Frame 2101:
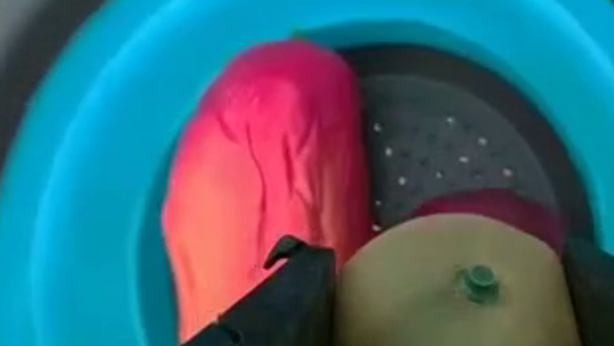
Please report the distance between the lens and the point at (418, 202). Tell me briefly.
Maybe 207 millimetres.
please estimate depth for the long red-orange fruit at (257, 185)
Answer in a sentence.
Its depth is about 171 millimetres.
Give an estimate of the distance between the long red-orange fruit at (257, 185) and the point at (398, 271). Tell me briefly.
Looks like 82 millimetres.
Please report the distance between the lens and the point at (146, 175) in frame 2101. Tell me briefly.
212 millimetres, roughly.
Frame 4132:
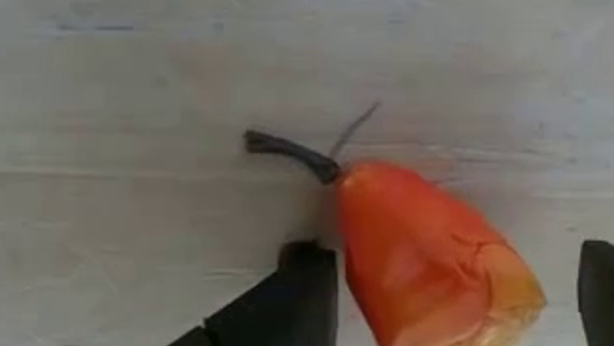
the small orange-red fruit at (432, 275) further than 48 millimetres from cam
Yes.
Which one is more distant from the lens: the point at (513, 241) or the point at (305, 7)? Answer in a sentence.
The more distant is the point at (513, 241).
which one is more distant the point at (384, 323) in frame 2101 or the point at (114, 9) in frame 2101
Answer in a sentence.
I think the point at (114, 9) in frame 2101.
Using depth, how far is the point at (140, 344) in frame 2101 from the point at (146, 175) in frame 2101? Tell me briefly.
roughly 52 millimetres
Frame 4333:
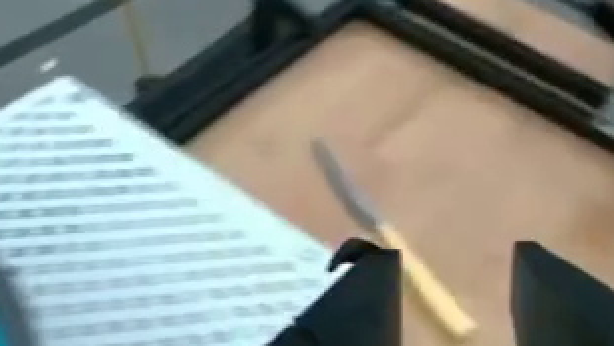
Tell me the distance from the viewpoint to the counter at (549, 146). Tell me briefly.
594 millimetres from the camera.
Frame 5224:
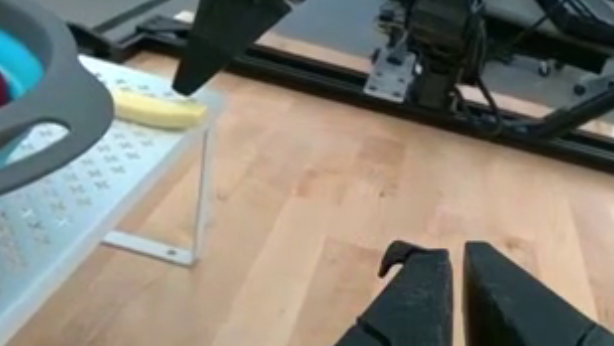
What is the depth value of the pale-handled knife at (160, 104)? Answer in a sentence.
It's about 383 millimetres away.
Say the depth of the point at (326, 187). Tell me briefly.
About 615 millimetres from the camera.
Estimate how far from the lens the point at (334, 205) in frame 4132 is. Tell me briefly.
Close to 108 millimetres.
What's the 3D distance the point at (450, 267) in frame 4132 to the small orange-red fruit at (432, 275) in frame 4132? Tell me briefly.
3 millimetres or so.
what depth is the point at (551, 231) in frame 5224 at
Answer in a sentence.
That's 611 millimetres.
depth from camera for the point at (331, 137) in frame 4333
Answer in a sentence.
It's about 583 millimetres away.
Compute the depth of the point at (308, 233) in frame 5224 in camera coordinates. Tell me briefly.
Close to 547 millimetres.
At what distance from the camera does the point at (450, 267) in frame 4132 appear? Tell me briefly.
Looks like 89 millimetres.
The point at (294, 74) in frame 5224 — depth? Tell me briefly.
Around 806 millimetres.
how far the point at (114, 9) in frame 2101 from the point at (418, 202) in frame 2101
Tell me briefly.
About 108 millimetres apart.
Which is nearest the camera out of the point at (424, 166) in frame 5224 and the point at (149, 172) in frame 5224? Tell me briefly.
Looks like the point at (149, 172) in frame 5224.
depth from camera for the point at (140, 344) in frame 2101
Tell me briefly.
Approximately 203 millimetres.
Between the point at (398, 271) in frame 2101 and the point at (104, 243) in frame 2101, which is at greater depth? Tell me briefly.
The point at (104, 243) in frame 2101, by depth.
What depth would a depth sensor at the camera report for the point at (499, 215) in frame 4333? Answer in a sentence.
Its depth is about 536 millimetres.
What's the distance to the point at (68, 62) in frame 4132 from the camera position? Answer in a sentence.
I'd estimate 93 millimetres.
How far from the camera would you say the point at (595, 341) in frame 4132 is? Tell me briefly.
Depth: 94 millimetres.
